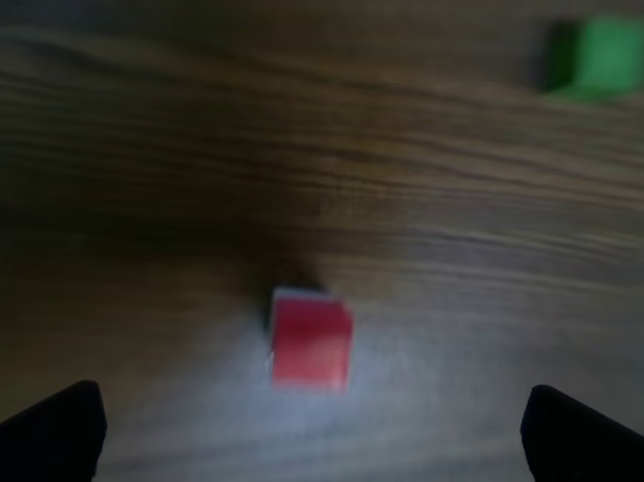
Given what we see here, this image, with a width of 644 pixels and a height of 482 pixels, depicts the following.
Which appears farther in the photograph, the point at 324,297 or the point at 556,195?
the point at 556,195

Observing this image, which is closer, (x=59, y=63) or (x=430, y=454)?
(x=59, y=63)

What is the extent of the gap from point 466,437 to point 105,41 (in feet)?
0.80

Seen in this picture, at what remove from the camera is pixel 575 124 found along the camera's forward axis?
214mm

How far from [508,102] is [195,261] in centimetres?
15.8

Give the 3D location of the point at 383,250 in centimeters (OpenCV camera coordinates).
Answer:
(2.8, 0.4, 20.8)

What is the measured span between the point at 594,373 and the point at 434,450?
89mm

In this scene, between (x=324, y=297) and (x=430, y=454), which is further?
(x=430, y=454)

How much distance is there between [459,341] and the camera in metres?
0.22

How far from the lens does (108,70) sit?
18.5cm

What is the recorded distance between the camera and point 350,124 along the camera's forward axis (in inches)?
7.88

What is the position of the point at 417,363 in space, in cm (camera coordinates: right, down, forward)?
(4.5, 5.8, 21.5)

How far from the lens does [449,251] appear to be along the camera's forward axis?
21.2 cm

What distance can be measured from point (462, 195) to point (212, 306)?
0.406ft

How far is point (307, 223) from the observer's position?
0.20m

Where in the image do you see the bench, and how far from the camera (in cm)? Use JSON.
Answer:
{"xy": [79, 202], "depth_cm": 18.8}

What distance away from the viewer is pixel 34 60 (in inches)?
7.13

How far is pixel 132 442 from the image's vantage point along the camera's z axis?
0.20m
